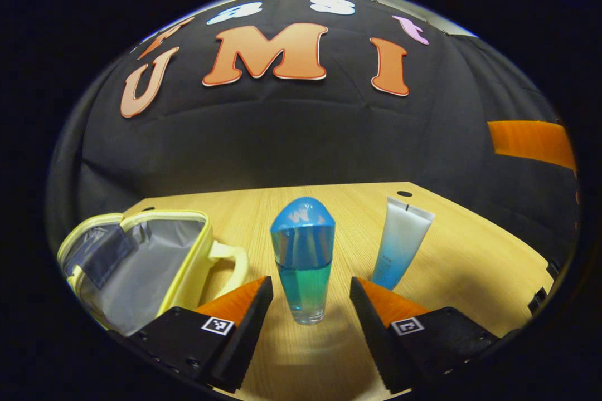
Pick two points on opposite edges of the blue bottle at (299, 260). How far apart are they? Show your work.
Real size ~ 3.5 cm
Opposite edges: (275, 258), (331, 263)
Size in the image = sqrt((331 - 275)**2 + (263 - 258)**2) = 56 px
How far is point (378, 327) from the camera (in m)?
0.068
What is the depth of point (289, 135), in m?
0.521
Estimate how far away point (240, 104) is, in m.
0.431
